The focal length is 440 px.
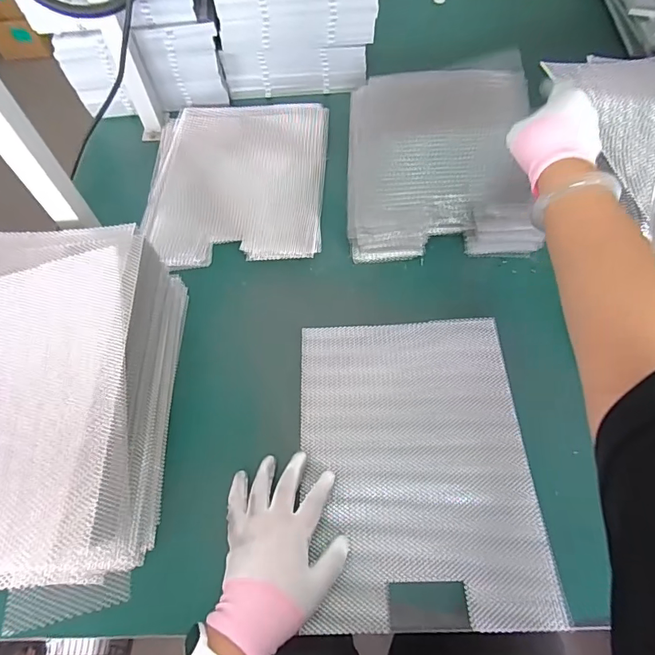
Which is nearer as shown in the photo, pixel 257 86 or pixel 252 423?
pixel 252 423

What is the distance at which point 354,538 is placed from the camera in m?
0.45

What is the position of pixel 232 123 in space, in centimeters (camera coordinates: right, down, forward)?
(-16.1, -34.3, 73.6)

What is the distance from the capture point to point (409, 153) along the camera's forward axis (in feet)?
2.11

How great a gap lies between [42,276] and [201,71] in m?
0.48

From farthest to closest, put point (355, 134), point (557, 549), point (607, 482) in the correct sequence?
point (355, 134) > point (557, 549) > point (607, 482)

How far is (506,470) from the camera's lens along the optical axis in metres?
0.48

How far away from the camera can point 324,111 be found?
0.75 metres

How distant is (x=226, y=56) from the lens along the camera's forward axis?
2.452 feet

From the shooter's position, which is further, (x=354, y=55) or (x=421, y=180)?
(x=354, y=55)

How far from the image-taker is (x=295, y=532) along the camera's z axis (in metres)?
0.42

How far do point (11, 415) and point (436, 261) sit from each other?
519 mm

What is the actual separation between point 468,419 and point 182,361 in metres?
0.36

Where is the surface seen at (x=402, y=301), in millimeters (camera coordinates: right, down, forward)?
(101, -35, 587)

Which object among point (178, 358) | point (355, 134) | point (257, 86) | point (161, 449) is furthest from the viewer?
point (257, 86)

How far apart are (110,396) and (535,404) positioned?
0.44 meters

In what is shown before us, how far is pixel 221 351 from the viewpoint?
56.1cm

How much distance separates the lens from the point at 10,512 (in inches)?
13.50

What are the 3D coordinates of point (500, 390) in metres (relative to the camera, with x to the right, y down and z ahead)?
(0.206, 0.075, 0.520)

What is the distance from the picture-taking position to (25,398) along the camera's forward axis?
1.264 feet

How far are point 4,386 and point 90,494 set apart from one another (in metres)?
0.14

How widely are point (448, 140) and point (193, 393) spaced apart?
0.50 meters

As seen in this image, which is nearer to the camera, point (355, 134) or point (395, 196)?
point (395, 196)
